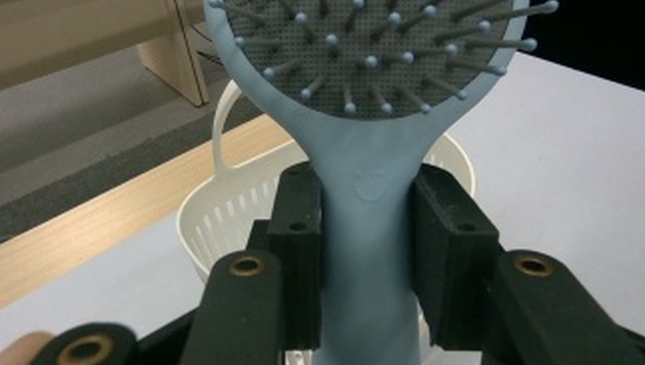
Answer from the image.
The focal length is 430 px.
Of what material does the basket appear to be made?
Moulded plastic
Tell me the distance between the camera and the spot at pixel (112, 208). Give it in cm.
About 41.5 cm
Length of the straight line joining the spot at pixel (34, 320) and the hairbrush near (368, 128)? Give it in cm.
About 31.9 cm
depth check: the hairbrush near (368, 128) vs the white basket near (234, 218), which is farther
The white basket
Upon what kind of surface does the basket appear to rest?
The basket appears to rest on a pale, smooth tabletop with a light wood-coloured edge.
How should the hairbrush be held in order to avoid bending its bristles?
Grip it firmly by the handle.
